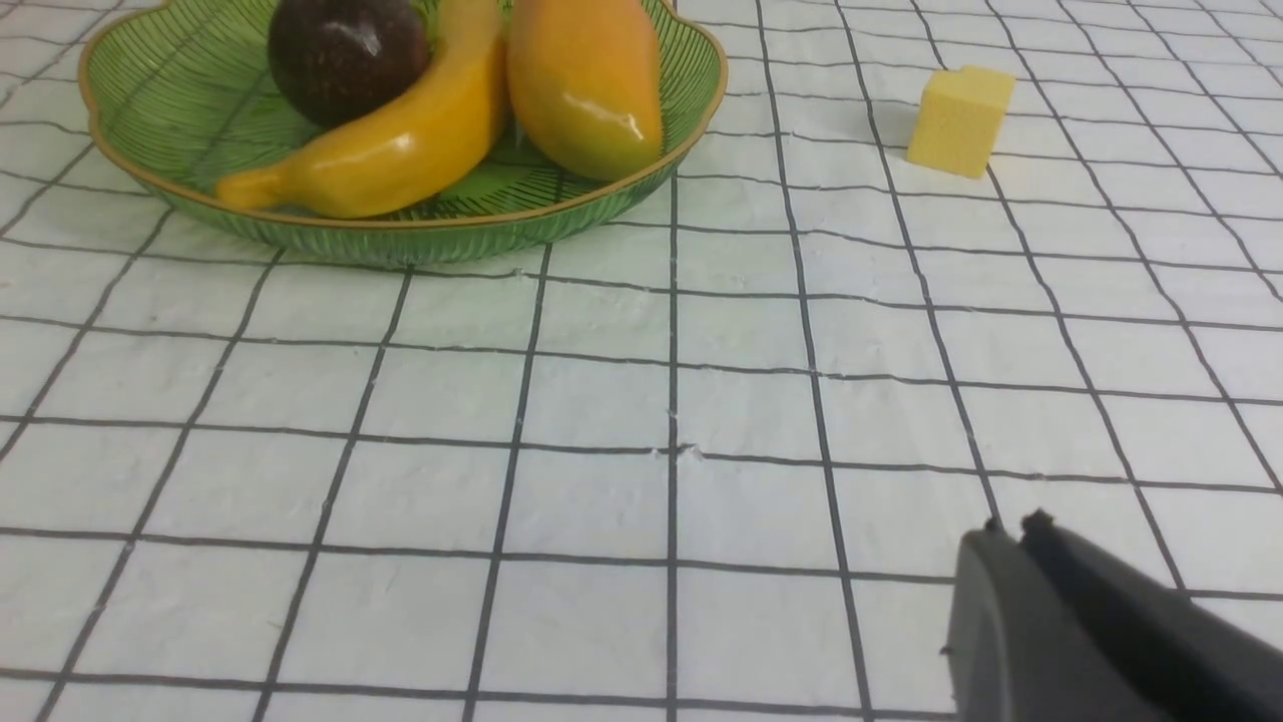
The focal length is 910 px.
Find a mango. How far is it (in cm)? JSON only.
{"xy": [581, 41], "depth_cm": 36.2}
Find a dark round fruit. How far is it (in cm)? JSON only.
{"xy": [345, 43], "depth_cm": 36.0}
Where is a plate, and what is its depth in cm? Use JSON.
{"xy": [193, 121], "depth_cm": 40.0}
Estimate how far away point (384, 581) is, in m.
0.249
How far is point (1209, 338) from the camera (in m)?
0.343
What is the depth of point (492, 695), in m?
0.229
